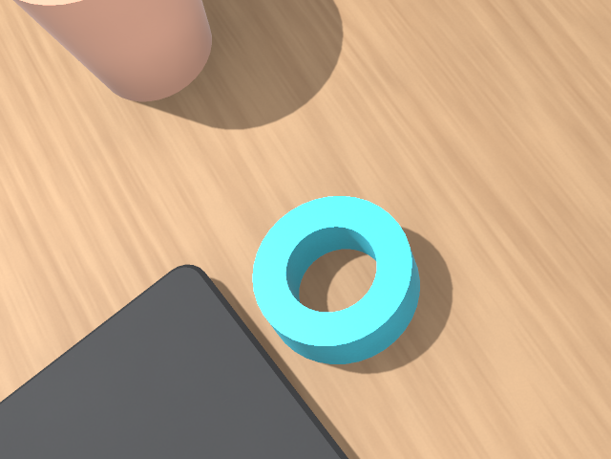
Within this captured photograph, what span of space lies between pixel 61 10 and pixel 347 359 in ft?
0.510

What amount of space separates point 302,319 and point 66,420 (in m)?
0.091

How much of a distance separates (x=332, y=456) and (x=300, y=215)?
3.38 inches

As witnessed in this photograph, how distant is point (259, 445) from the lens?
373 millimetres

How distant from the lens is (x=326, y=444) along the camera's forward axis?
1.207ft

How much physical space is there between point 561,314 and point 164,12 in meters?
0.179

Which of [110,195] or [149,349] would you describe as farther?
[110,195]

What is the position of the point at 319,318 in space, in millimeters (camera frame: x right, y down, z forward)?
(5, 30, 380)

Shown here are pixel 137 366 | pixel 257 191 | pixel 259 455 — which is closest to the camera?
pixel 259 455

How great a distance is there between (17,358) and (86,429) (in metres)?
0.050

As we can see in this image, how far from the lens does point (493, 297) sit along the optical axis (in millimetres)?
389

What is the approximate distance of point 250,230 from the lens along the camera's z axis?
423 millimetres

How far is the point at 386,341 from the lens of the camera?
0.386m

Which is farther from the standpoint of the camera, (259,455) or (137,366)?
(137,366)

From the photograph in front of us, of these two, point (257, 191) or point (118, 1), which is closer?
point (118, 1)

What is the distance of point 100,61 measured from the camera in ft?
1.401

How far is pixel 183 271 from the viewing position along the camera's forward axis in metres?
0.408

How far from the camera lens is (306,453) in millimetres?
368

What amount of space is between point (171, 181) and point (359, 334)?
0.111 m

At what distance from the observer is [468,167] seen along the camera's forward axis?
16.24 inches

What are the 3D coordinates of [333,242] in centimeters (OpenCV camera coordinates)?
(1.0, 0.5, 40.5)

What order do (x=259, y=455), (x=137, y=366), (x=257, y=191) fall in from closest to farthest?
(x=259, y=455) → (x=137, y=366) → (x=257, y=191)

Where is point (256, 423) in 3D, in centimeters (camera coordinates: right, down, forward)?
(-1.6, 6.5, 37.7)
